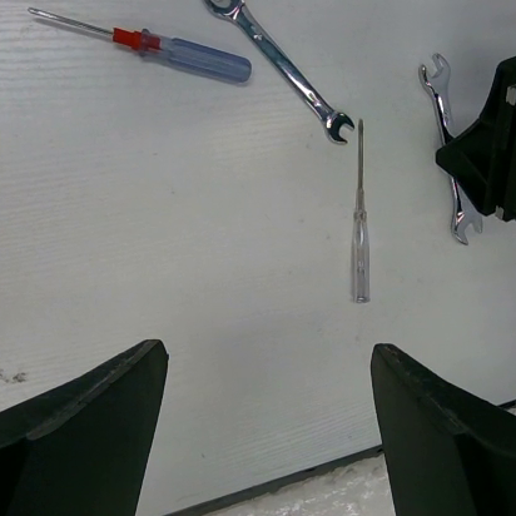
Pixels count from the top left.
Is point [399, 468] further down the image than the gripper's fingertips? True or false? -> true
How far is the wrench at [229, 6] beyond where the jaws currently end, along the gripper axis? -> 250mm
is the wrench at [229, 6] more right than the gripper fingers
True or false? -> false
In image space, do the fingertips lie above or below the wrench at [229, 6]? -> below
